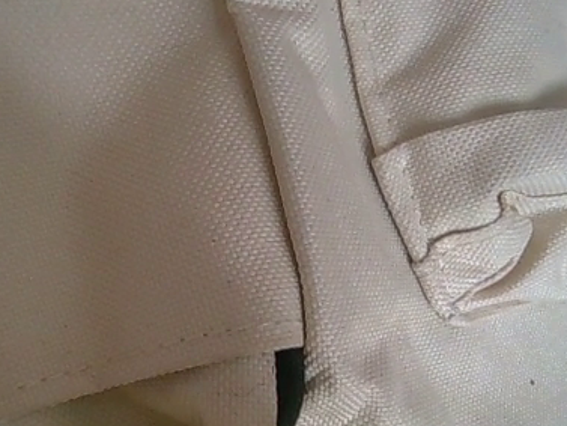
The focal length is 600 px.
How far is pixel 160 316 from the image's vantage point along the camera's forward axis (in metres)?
0.08

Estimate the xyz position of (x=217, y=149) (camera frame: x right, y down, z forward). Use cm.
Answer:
(-0.9, -0.9, 8.5)

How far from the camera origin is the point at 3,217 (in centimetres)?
8.4

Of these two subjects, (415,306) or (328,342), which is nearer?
(328,342)

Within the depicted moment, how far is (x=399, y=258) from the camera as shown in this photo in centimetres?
12.2

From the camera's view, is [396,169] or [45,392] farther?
[396,169]

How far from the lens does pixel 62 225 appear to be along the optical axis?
85 millimetres

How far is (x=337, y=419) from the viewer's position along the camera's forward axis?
0.10 m

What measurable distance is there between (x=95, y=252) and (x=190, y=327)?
18mm

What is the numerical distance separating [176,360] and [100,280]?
1.6 cm

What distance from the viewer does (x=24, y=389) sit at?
0.08 m

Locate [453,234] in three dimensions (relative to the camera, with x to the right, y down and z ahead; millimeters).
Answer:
(35, 5, 126)

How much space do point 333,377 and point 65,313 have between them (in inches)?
1.67

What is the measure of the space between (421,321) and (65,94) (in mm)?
83

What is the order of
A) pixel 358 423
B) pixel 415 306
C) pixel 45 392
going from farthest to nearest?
pixel 415 306, pixel 358 423, pixel 45 392

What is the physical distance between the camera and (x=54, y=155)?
0.09m

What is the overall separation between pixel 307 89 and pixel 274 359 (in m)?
0.04

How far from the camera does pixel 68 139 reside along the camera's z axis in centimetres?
8.5

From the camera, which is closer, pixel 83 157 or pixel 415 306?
pixel 83 157

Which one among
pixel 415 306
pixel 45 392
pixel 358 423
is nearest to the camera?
pixel 45 392

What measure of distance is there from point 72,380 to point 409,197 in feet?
0.24

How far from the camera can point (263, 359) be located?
0.275 feet

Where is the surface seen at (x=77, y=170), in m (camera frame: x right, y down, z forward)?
(-0.030, -0.006, 0.085)
